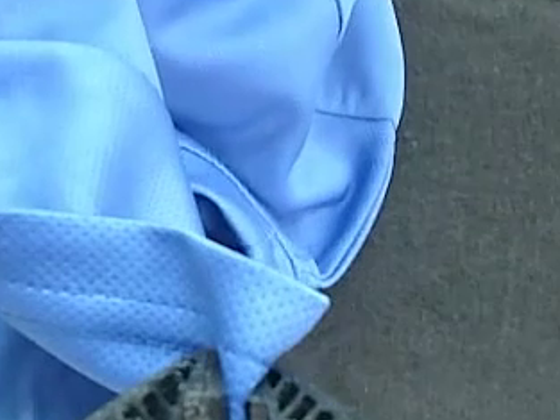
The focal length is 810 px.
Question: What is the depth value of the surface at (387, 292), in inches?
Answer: The surface at (387, 292) sits about 10.4 inches away.

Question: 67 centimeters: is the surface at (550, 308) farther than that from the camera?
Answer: No.

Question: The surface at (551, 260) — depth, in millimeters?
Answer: Approximately 280 millimeters.

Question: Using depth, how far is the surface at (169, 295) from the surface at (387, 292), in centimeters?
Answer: Straight line: 14.0 centimeters.

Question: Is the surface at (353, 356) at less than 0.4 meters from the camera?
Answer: Yes.

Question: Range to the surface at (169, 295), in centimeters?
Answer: About 13.5 centimeters from the camera.

